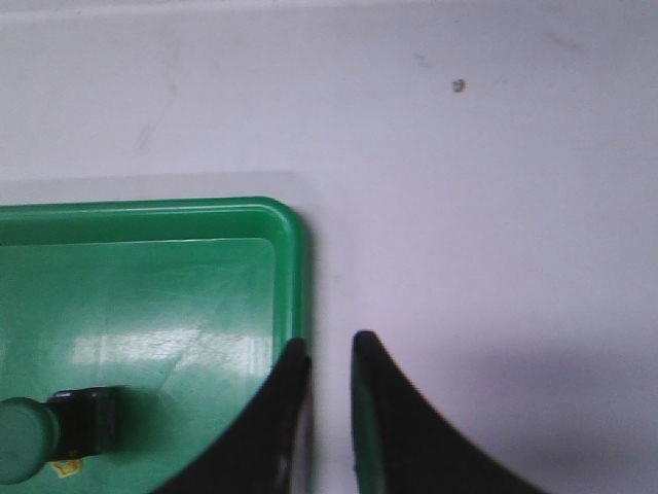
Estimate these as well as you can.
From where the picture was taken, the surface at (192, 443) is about 30.3 centimetres away.
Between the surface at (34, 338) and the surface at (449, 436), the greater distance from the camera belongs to the surface at (34, 338).
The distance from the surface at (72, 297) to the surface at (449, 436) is 31.4 centimetres.
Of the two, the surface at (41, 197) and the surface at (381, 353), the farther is the surface at (41, 197).
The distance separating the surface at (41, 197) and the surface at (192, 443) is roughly 19.3 centimetres.
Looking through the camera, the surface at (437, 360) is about 30.7 centimetres away.
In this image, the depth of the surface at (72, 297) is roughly 32.9 centimetres.
